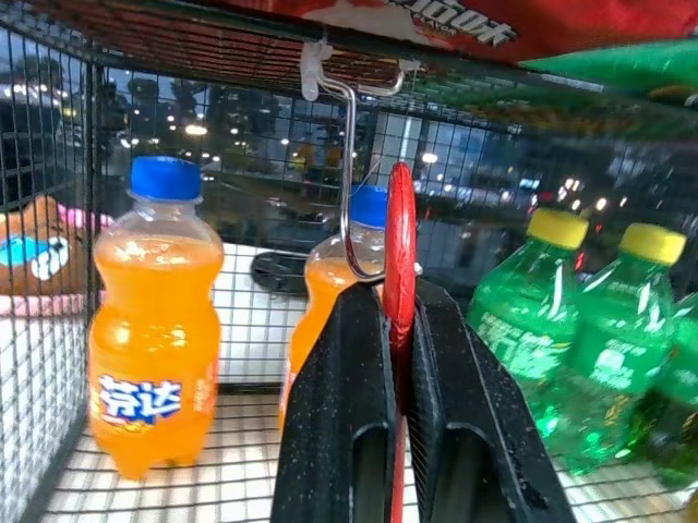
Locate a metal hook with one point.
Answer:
(349,163)

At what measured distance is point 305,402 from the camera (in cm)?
6.5

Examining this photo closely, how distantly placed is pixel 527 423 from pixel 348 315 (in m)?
0.03

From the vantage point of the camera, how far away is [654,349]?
0.25 metres

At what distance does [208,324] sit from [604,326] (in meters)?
0.23

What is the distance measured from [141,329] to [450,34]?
0.18 meters

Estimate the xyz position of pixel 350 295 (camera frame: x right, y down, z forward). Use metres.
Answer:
(0.000, 0.007, 0.083)

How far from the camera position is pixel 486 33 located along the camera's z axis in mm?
99

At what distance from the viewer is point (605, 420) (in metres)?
0.28

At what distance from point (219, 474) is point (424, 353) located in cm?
22.4

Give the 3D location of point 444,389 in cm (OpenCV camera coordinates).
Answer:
(1.4, 1.9, 6.3)

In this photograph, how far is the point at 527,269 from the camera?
253 millimetres

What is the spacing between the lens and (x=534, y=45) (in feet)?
0.33

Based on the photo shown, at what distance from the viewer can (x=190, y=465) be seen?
9.65 inches

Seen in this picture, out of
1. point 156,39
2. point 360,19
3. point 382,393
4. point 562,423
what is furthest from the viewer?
point 562,423

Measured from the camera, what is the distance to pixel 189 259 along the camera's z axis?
0.665ft

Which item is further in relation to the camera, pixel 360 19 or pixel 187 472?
pixel 187 472

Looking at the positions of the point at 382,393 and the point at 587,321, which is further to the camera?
the point at 587,321
